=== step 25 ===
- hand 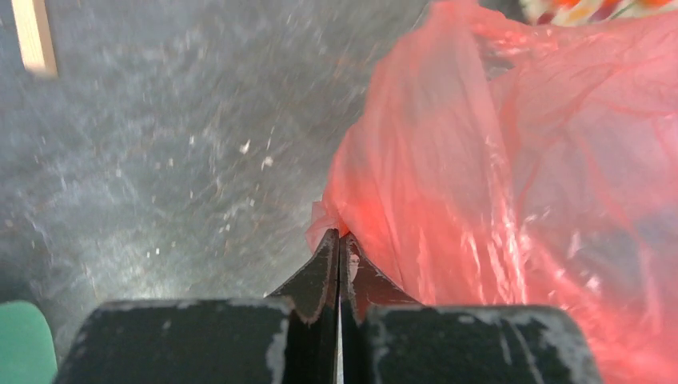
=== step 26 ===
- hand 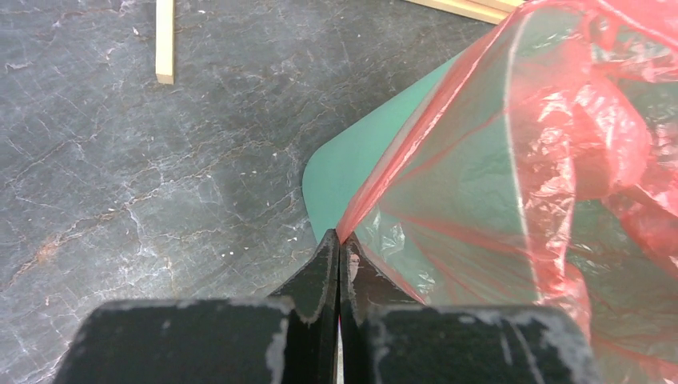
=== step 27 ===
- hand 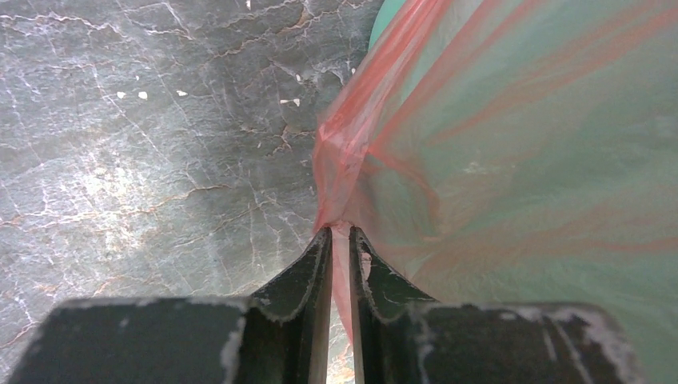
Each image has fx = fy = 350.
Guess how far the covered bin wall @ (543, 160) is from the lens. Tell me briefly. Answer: 187 millimetres from the camera.
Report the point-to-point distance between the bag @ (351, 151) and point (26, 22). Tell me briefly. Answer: I get 131 millimetres.
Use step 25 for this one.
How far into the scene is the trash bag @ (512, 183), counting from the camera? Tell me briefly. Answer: Its depth is about 226 millimetres.
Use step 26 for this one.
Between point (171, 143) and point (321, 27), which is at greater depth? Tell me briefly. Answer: I think point (321, 27).
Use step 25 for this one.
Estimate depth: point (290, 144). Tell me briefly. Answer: Roughly 339 millimetres.
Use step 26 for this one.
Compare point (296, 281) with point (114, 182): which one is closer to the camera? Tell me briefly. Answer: point (296, 281)
